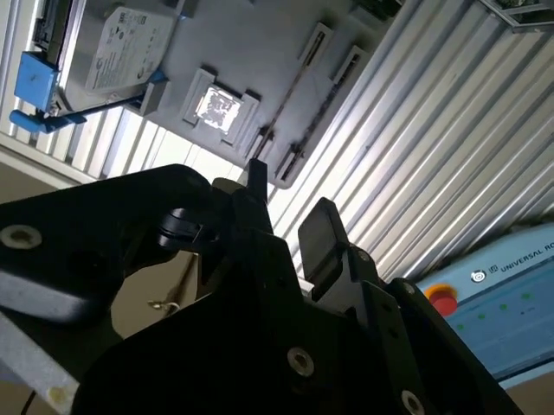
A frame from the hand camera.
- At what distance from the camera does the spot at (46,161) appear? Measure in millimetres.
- It's about 382 mm away.
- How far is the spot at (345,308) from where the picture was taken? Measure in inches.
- Its depth is about 3.9 in.
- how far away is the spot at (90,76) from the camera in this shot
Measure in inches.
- Roughly 8.7 in.
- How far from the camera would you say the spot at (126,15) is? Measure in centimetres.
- 22.4 cm, roughly.
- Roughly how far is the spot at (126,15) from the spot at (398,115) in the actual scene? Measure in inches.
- Somewhere around 10.1 in.
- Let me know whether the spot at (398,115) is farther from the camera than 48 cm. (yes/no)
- No.
